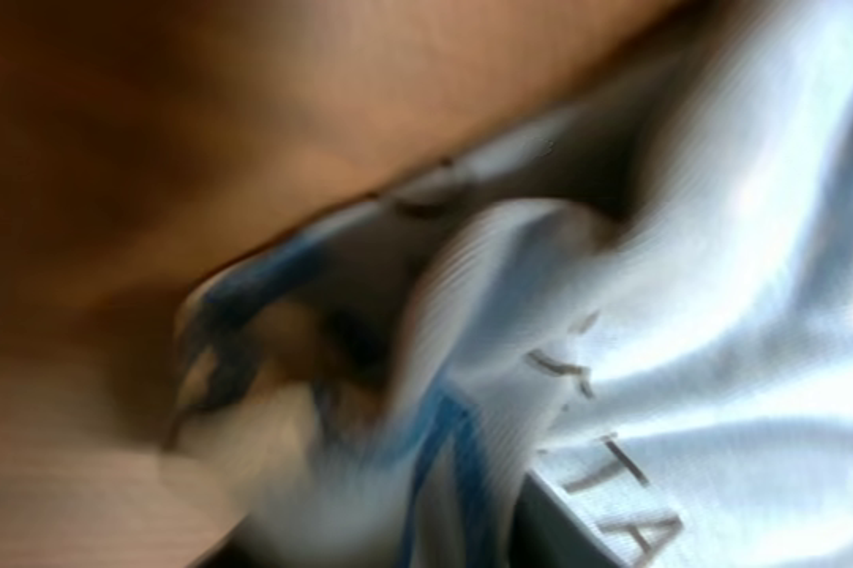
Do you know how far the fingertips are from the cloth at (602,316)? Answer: The fingertips are 4.9 cm from the cloth at (602,316).
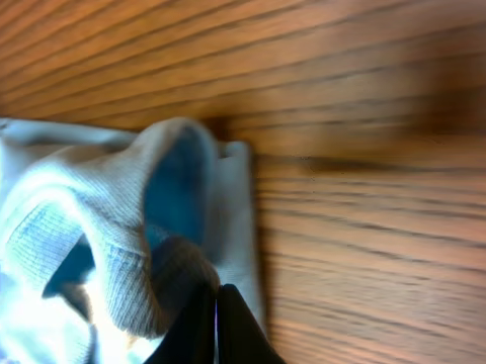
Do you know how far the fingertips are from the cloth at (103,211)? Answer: The fingertips are 4.5 cm from the cloth at (103,211).
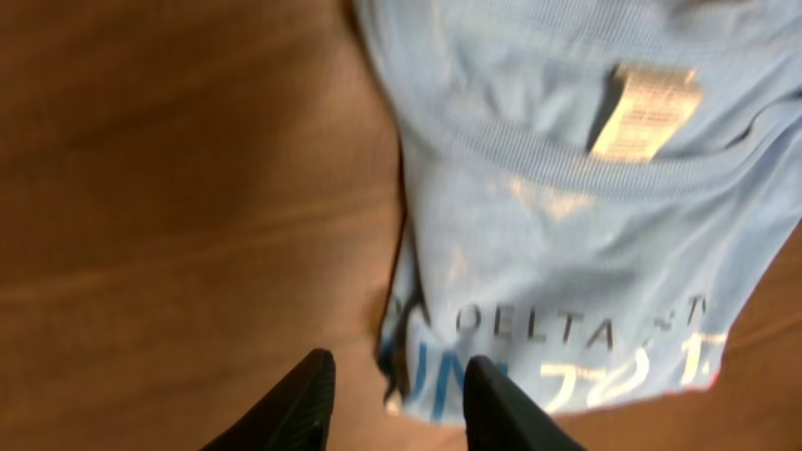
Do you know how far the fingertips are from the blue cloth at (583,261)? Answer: The fingertips are 11.9 cm from the blue cloth at (583,261).
